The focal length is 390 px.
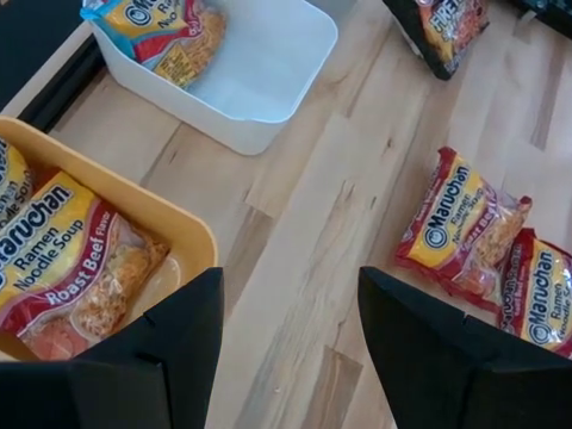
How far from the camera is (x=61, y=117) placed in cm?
34.4

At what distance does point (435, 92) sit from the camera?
0.497 metres

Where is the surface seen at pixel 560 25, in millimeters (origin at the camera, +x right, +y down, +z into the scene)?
(410, -283, 611)

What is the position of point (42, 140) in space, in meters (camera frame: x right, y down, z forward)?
(-0.175, -0.053, 0.262)

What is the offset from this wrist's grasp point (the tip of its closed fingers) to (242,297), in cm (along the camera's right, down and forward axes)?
(-4.1, 5.5, 23.7)

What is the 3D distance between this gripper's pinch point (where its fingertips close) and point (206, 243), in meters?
0.182

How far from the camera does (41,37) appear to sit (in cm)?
36.2

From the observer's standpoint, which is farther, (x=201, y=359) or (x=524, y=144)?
(x=524, y=144)

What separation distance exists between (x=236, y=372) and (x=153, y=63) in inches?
11.17

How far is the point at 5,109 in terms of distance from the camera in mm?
326

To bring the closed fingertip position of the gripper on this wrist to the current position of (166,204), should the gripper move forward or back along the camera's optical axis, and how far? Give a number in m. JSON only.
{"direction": "forward", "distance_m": 0.162}

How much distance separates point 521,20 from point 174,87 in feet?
1.767

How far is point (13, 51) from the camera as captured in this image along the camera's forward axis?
0.349m

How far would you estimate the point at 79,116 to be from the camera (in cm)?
35.1

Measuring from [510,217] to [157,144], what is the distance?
0.369 meters

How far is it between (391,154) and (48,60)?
1.214ft

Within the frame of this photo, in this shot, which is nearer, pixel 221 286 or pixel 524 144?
pixel 221 286

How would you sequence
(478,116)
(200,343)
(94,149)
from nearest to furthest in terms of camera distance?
(200,343), (94,149), (478,116)

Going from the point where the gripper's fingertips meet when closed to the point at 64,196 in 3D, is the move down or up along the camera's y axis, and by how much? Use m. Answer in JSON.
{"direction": "up", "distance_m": 0.034}

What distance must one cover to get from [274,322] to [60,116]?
0.275 meters

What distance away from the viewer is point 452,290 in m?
0.396

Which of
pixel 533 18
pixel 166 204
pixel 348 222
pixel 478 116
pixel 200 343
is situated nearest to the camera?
pixel 200 343

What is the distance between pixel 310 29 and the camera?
0.394 meters

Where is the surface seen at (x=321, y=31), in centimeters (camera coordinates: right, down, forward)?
(3.4, -18.2, 38.7)

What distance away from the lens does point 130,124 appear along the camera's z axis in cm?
36.4

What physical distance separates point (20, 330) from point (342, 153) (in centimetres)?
33.4

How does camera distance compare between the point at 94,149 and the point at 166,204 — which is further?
the point at 94,149
